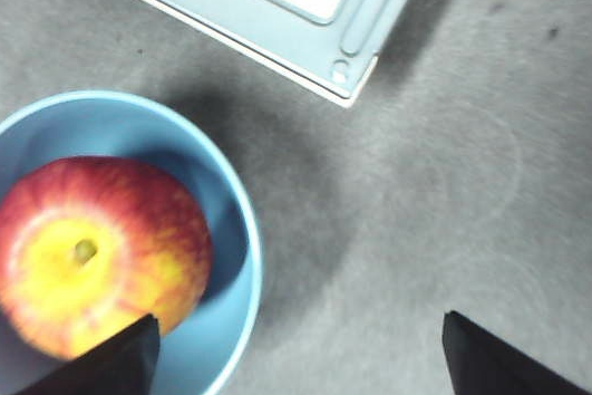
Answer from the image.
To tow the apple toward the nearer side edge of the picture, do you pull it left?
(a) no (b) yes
b
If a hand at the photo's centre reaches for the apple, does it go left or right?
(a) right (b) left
b
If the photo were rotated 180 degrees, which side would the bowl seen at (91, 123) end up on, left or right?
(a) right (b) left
a
